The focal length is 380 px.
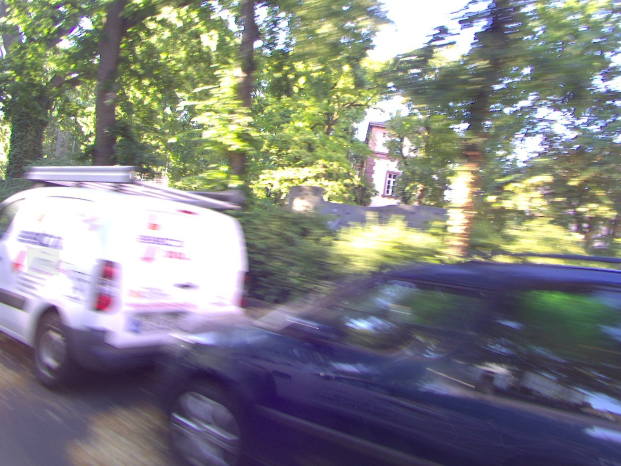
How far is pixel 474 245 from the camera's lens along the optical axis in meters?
7.13

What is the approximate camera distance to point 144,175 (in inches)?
476

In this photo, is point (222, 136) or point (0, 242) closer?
point (0, 242)

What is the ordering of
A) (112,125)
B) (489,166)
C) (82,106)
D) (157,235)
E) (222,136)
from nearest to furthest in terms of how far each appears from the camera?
(157,235) < (489,166) < (222,136) < (112,125) < (82,106)

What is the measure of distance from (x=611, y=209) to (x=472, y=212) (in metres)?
6.84

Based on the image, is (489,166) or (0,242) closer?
(0,242)

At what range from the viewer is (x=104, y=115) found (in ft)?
38.3

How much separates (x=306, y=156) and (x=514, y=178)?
11901 mm

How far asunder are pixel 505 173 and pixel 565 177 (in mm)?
2966

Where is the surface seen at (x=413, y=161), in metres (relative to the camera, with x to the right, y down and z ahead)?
(2.10, -1.40, 7.68)

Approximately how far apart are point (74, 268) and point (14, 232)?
1392mm

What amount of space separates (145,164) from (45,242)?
8.29 m

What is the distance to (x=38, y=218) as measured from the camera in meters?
4.09

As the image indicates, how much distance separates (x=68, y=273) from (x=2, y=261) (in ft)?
4.26

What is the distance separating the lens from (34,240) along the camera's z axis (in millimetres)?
3942

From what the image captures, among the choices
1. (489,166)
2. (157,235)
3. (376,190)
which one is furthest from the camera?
(376,190)

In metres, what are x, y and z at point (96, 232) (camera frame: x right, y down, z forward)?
(-1.85, 0.00, 3.46)

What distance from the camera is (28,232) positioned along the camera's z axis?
4.10 metres

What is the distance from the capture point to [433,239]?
24.3 feet

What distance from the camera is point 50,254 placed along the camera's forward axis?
3726 mm

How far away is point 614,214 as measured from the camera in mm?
11729

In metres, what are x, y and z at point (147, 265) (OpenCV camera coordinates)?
(-1.45, 0.28, 3.52)

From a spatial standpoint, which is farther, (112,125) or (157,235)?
(112,125)
